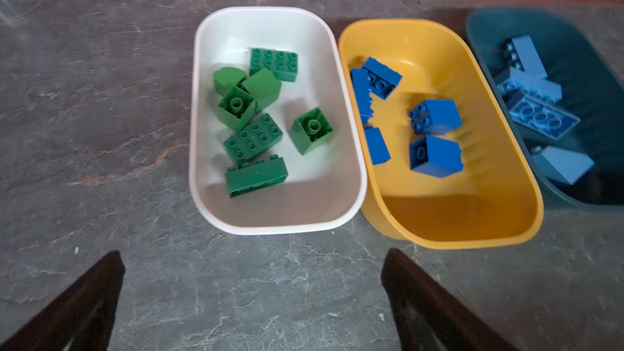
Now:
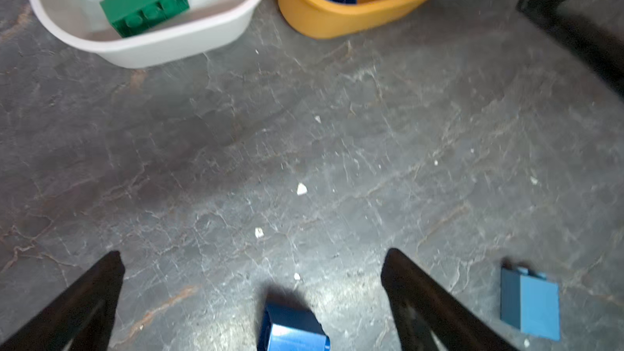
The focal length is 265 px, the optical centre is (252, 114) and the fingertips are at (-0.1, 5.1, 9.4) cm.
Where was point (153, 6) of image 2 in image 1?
[261, 182]
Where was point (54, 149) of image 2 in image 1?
[155, 281]
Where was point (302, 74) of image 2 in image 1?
[371, 265]
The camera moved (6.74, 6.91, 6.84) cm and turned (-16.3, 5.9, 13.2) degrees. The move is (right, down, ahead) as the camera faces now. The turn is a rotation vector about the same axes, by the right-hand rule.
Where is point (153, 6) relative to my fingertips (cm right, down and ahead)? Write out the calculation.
Match in image 1: (261, 182)
Lens distortion: small, but non-square pixels can throw off triangulation
Estimated depth ≈ 21.8 cm
Right of the camera ≈ -8.2 cm
Down from the camera ≈ -8.4 cm
From the fingertips = (right, down, depth) − fingertips = (-8.2, -8.4, 21.8) − (-0.1, 5.1, 9.4) = (-8.1, -13.5, 12.4) cm
If I closed now, would that point be between the fingertips? no
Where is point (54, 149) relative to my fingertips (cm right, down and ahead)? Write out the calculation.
Match in image 1: (155, 281)
Lens distortion: small
Corrected for the turn = (155, 281) rotated by (16.3, -5.9, -13.2) degrees = (167, 212)
Shift in x = 167 − 54 = 113 px
Pixels from centre = 167 − 252 = -85 px
Depth = (focal length × move right − pixels from centre × move ahead) / shift = (265 × 6.74 − (-85) × 6.84) / 113 = (1786.1 − (-581.4)) / 113 = 2367.5 / 113 = 21.0 cm
Right of the camera ≈ -15.7 cm
Down from the camera ≈ 2.6 cm
From the fingertips = (right, down, depth) − fingertips = (-15.7, 2.6, 21.0) − (-0.1, 5.1, 9.4) = (-15.6, -2.5, 11.6) cm
If I closed now, would that point be between the fingertips? no
